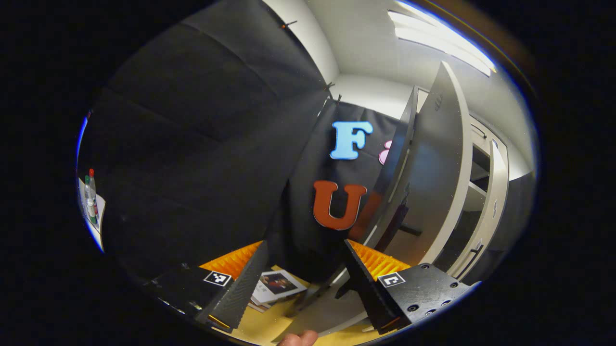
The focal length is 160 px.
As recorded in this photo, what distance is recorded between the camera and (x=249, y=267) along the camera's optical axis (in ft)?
0.294

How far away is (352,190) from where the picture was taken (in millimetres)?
871

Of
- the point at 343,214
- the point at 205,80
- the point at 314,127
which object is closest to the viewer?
the point at 205,80

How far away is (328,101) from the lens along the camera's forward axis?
3.828 ft

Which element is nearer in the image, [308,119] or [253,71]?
[253,71]

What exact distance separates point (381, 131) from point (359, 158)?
0.286m

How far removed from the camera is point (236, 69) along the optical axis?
434 mm

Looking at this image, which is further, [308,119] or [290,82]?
[308,119]

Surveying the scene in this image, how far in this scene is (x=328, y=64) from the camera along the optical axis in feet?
4.970

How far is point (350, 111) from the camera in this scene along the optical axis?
1108mm

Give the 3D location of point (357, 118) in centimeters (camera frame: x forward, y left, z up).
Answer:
(106.1, -34.5, 48.5)

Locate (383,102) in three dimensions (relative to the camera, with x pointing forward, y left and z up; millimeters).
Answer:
(1507, -862, 990)

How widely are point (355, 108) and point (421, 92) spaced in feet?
2.621

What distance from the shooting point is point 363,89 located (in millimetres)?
1652

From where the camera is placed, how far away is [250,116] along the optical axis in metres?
0.638

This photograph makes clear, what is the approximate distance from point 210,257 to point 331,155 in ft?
3.589

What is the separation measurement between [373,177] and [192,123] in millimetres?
991

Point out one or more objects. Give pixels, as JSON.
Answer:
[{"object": "wooden table", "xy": [255, 327]}]
